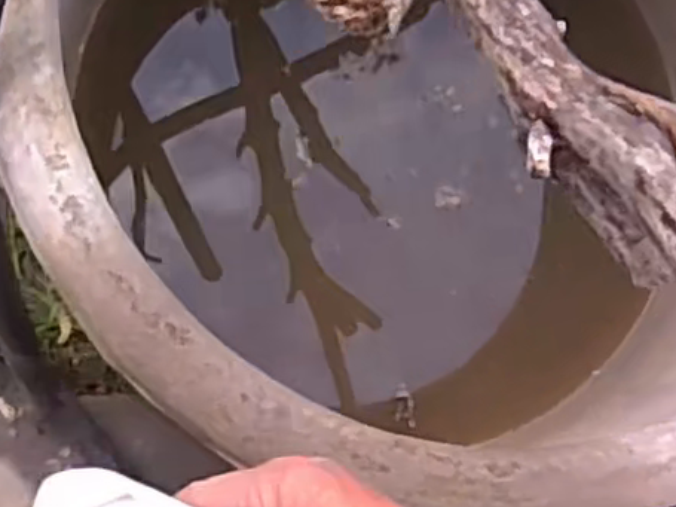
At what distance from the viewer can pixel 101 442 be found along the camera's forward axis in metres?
1.27

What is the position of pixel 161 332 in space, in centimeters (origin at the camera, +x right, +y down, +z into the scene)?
(-13.0, 5.6, 67.8)

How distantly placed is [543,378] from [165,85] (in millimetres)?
753

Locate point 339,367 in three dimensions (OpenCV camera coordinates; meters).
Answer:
(-0.004, 0.201, 1.695)

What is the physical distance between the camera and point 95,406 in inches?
50.05

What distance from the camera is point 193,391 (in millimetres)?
678

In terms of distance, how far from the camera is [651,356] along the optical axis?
1.09 m

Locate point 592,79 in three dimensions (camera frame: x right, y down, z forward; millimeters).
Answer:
(151, -106, 589)

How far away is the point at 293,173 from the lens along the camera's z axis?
1.64 meters

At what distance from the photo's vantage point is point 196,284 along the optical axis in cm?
171.8

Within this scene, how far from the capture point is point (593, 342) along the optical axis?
1360mm

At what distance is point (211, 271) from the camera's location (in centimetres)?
167.5

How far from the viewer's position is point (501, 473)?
710 mm
